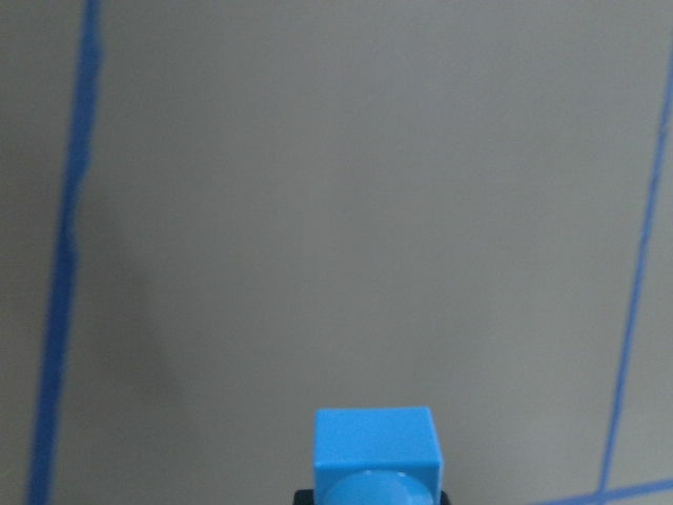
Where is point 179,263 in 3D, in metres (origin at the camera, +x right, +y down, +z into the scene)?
(-0.080, 0.004, 0.248)

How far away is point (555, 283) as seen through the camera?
349mm

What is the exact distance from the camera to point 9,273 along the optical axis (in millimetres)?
219

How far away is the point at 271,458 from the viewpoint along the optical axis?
0.914 feet

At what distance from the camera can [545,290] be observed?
344 millimetres

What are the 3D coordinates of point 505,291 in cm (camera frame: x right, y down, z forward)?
(11.3, 2.5, 33.0)

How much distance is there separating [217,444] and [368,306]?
0.11 m

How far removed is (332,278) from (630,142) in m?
0.26

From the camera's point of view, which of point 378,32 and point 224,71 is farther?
point 378,32

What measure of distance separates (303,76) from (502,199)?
0.15 metres

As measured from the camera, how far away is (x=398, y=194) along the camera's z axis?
292mm

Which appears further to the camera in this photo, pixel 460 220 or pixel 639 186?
pixel 639 186

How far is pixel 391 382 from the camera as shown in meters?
0.30

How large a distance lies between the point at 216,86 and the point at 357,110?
3.08 inches

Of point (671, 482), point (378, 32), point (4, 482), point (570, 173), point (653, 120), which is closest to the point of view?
point (4, 482)

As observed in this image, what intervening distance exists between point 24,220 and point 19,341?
0.182 feet

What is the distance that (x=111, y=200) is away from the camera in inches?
9.15

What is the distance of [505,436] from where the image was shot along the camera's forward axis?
34.2 centimetres

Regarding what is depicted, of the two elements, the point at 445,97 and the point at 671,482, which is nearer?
the point at 445,97

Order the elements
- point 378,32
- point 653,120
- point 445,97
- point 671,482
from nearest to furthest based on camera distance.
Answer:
1. point 378,32
2. point 445,97
3. point 653,120
4. point 671,482

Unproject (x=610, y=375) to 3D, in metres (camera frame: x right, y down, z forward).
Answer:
(0.213, 0.093, 0.380)

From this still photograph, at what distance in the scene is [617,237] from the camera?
1.222ft

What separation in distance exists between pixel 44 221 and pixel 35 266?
0.02 meters
